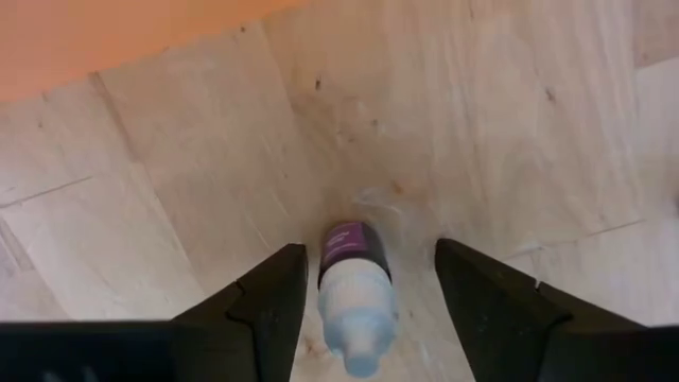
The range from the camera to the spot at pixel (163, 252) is 102 mm.
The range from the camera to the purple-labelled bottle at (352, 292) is 73 mm.
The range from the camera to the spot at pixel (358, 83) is 89 mm.
